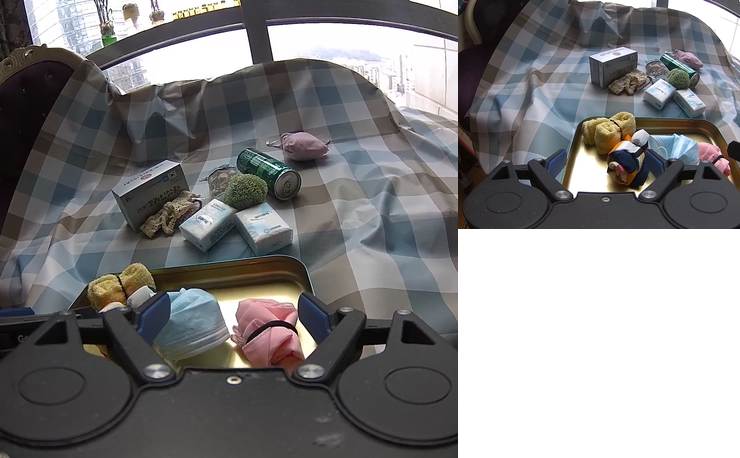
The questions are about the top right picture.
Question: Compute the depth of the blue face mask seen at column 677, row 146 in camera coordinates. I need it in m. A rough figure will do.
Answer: 0.19 meters.

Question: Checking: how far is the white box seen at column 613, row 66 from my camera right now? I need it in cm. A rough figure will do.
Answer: 34 centimeters.

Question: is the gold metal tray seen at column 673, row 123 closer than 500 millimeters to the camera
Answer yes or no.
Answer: Yes.

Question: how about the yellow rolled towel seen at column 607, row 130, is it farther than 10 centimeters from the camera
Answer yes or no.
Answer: Yes.

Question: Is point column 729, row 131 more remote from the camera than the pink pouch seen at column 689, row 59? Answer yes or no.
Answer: No.

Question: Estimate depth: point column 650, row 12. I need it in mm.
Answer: 539 millimeters.

